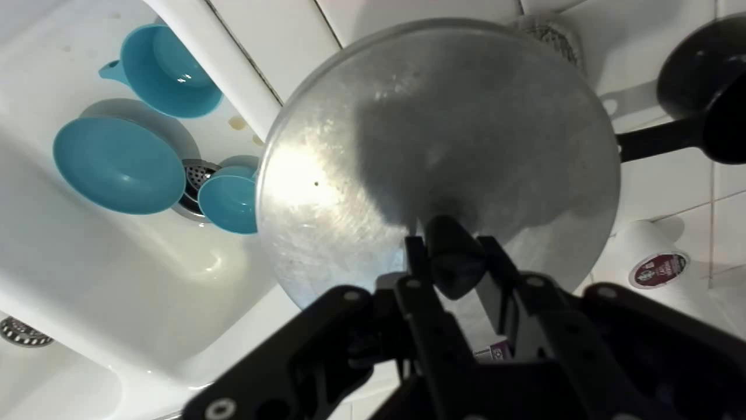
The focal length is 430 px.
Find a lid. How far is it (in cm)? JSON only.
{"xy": [436, 158], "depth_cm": 16.3}
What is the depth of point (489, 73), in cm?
14.8
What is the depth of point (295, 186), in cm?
16.6
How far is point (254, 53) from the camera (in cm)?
27.7
